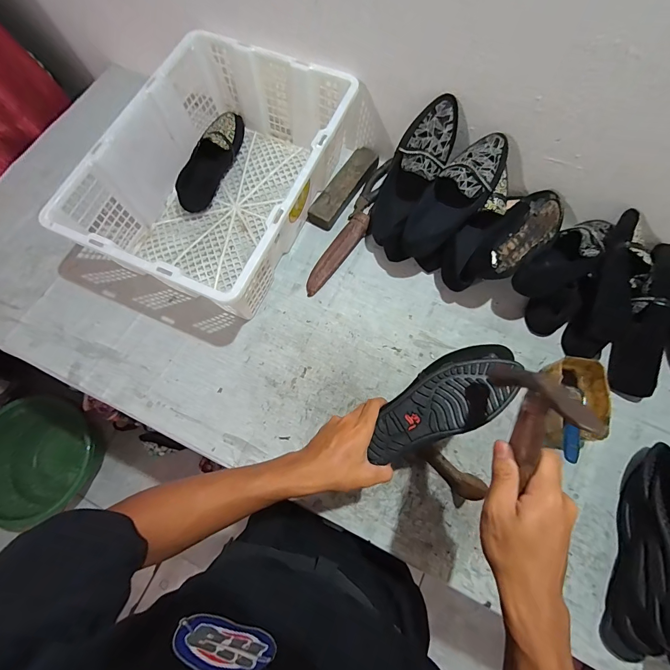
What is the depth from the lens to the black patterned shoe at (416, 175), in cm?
62.9
